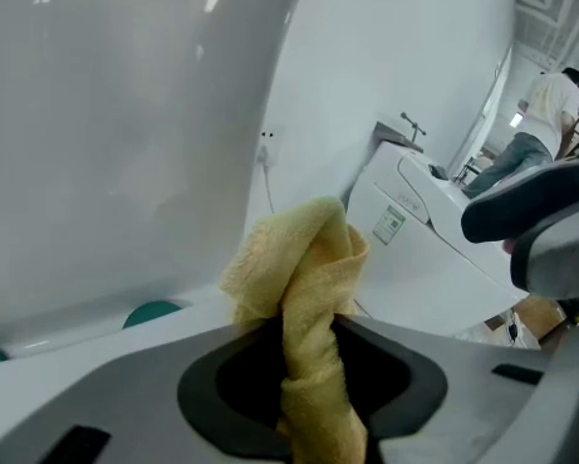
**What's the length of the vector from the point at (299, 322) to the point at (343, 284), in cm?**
They're about 3.1 centimeters apart.

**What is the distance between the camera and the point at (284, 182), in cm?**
The depth is 46.2 centimeters.

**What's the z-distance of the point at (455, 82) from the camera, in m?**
The camera is 0.614 meters from the point at (455, 82).

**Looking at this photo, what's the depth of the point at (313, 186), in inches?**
It's about 21.4 inches away.

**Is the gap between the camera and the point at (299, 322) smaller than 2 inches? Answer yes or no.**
No

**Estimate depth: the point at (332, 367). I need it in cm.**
Estimated at 7.6 centimeters.

